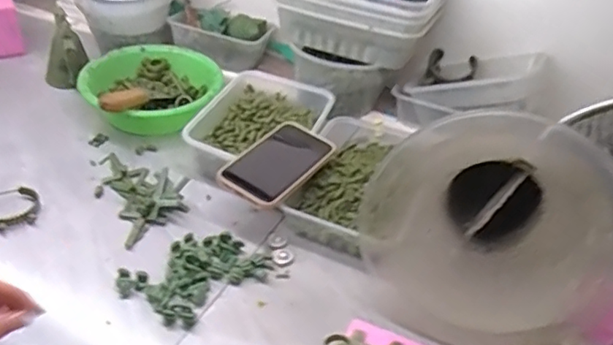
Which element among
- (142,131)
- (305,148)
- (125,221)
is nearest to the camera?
(125,221)

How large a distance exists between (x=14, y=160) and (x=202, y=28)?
0.372 meters

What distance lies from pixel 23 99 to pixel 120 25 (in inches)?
7.72

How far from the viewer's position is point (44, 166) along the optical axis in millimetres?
719

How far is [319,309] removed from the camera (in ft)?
1.918

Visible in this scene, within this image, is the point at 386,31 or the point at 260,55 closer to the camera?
the point at 386,31

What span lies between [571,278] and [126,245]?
0.443 m

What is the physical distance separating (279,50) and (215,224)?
0.412m

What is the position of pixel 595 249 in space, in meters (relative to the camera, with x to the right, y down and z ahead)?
(0.242, 0.068, 0.526)

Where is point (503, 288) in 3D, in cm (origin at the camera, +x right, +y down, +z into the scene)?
(19.2, 11.6, 59.5)

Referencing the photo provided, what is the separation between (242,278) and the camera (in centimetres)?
60.8

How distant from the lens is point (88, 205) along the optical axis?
0.673 meters

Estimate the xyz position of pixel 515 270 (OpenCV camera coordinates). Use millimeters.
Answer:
(207, 100, 610)

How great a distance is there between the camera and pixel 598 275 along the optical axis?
1.706 ft

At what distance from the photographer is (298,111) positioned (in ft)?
2.653

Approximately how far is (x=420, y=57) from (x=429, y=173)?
36.0cm

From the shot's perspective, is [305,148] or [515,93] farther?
[305,148]

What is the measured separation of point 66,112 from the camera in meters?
0.836

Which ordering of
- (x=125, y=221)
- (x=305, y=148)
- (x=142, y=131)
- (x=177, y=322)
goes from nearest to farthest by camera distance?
(x=177, y=322), (x=125, y=221), (x=142, y=131), (x=305, y=148)

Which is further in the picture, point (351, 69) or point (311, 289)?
point (351, 69)

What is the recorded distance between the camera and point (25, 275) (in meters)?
0.571

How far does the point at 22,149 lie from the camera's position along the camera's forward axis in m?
0.739

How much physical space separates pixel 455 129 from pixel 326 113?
295 mm
